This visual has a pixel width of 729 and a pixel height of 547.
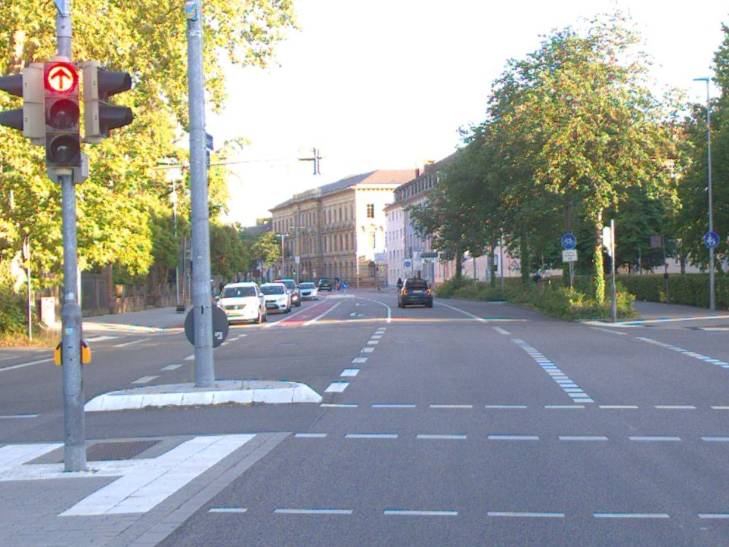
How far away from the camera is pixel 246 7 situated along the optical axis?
4095cm

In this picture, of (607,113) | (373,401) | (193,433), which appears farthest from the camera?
(607,113)

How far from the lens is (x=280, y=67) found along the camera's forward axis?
42515 mm

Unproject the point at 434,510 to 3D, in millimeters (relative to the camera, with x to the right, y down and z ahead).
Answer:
(461, 1493, 8070)

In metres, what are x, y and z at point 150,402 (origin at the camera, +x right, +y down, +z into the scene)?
(-2.67, 1.54, 15.70)

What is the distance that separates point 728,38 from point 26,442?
47164 mm

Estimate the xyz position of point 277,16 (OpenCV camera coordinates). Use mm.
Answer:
(-2862, -8176, 41157)

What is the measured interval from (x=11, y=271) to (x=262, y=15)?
11.6 metres

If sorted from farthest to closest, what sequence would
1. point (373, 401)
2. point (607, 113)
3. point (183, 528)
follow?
point (607, 113)
point (373, 401)
point (183, 528)

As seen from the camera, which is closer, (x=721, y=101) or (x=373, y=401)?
(x=373, y=401)

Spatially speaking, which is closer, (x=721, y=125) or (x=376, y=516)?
(x=376, y=516)

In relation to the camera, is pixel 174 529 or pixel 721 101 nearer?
pixel 174 529

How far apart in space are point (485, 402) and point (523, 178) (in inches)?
1220

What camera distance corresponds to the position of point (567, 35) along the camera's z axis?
51.1m

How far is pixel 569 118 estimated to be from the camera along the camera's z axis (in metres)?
44.7

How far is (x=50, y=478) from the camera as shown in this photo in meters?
9.88

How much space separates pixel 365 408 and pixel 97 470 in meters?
4.99

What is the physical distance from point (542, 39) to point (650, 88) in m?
7.27

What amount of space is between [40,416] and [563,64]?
1189 inches

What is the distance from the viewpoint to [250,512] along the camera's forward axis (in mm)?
8137

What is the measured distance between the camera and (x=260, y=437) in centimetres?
1203

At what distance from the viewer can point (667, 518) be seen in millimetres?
7726

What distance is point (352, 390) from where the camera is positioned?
1730 cm
